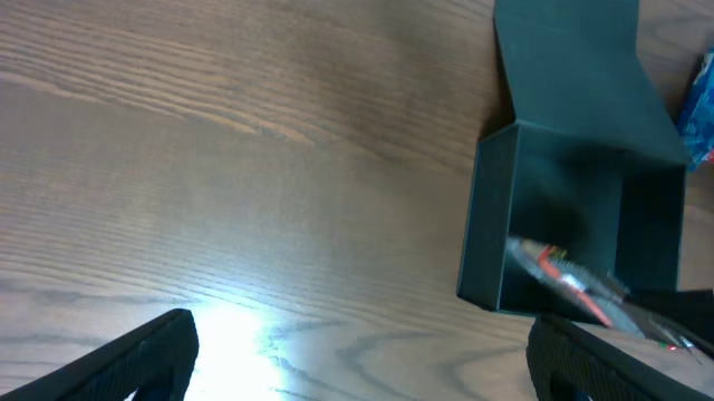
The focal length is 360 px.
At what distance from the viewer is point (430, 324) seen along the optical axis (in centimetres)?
40.1

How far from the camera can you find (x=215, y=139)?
1.253ft

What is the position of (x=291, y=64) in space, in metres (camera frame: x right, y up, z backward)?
(-0.076, 0.152, -0.401)

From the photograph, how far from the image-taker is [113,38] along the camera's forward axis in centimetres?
37.4

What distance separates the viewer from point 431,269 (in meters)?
0.41

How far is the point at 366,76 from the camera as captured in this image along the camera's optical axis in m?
0.41

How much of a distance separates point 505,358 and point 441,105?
301 mm

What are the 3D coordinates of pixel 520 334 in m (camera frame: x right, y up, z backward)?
(0.185, -0.155, -0.416)

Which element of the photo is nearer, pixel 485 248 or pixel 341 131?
pixel 485 248

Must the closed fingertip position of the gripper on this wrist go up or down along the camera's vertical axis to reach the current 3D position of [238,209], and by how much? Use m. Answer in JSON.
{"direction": "up", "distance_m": 0.024}

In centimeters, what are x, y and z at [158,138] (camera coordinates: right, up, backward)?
(-20.9, 6.4, -37.3)

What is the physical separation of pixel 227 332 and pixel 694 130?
0.59 metres

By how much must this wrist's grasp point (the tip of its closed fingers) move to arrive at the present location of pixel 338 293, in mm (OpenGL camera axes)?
(-22, -66, -293)

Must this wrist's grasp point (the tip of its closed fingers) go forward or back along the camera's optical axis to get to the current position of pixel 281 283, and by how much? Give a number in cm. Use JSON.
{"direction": "forward", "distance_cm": 28.5}

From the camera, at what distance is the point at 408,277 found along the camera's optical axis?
1.317ft

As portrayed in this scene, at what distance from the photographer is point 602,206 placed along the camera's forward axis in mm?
443

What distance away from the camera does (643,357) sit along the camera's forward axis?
1.436ft

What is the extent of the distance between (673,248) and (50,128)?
64.7 centimetres

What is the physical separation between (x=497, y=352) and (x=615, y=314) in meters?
0.17

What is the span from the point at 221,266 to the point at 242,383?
12.1cm

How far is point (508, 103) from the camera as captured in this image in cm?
43.7

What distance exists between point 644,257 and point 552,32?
289mm

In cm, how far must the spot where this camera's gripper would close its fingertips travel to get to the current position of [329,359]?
31.8

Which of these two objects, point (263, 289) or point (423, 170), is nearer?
point (263, 289)
